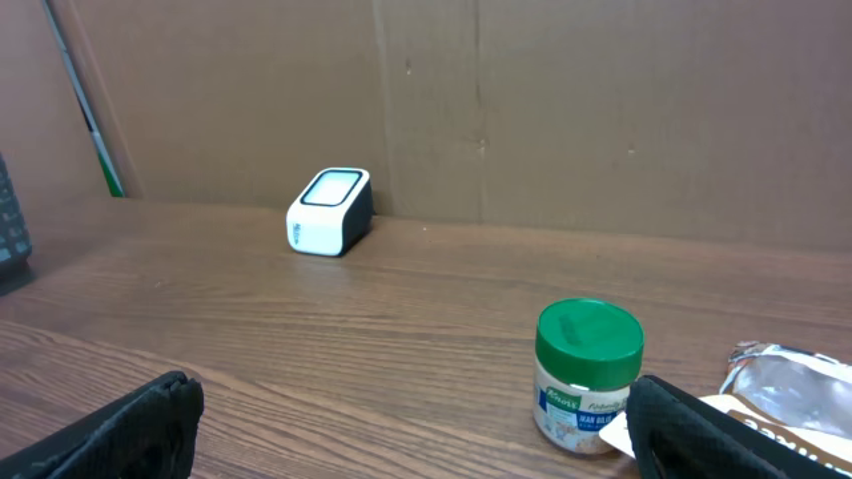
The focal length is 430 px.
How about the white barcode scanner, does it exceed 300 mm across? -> no
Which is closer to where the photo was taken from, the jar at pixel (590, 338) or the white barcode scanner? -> the jar
